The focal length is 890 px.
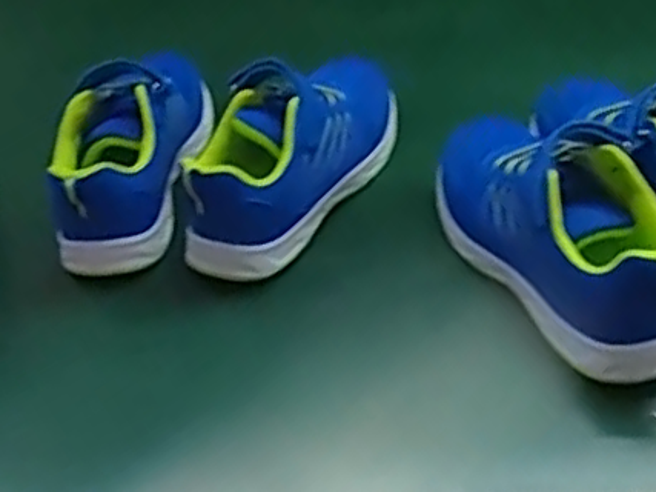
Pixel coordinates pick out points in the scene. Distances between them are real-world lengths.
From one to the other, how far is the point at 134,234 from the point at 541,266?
0.275m

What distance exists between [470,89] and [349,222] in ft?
1.742

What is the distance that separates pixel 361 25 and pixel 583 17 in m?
0.268

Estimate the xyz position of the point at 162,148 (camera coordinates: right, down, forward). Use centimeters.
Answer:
(-11.5, -6.8, 62.8)

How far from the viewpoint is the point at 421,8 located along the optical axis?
1.087 meters

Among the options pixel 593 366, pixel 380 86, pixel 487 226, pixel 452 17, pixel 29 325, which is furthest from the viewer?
pixel 452 17

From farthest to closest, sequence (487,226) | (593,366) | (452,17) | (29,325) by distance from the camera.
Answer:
(452,17)
(29,325)
(487,226)
(593,366)

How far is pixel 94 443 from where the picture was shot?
2.149 feet

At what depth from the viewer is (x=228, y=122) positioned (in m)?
0.616

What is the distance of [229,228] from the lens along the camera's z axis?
22.73 inches

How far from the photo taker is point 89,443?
0.660m

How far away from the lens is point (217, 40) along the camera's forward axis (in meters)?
1.113

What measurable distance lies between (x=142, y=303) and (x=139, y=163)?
97 mm

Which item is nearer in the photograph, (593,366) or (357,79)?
(593,366)

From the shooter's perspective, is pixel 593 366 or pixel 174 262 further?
pixel 174 262

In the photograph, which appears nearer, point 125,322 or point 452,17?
point 125,322

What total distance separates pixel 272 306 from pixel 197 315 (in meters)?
0.054

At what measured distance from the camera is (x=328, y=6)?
1.101m

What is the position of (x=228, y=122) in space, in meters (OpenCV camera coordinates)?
(-0.068, -0.085, 0.616)

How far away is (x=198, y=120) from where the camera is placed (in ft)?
2.330

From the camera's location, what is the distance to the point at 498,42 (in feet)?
3.524

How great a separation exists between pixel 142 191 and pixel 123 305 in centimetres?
8.1

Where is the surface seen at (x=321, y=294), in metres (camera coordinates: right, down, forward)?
(-0.004, 0.033, 0.606)
